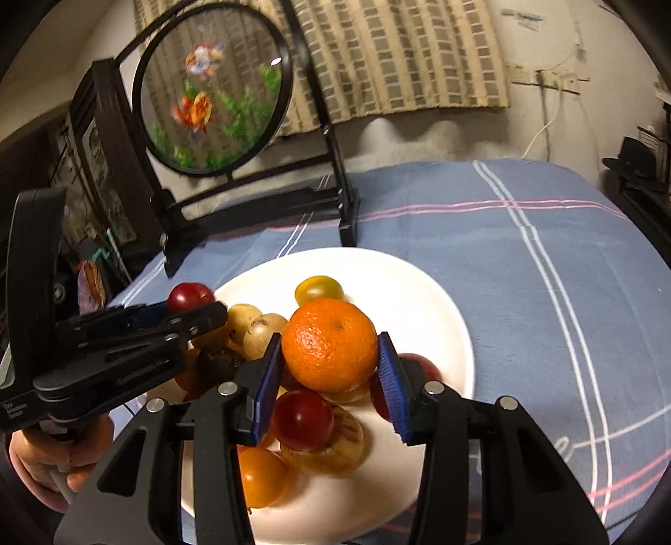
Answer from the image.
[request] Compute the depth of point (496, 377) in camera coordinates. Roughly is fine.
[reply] 137mm.
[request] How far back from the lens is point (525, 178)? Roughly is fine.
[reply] 303mm.
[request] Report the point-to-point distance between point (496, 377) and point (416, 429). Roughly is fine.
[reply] 114mm.
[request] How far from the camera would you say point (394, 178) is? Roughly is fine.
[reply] 431mm.
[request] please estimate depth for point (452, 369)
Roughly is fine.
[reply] 132mm.
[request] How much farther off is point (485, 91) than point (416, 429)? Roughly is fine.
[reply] 480mm.
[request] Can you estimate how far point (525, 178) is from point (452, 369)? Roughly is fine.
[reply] 357mm.
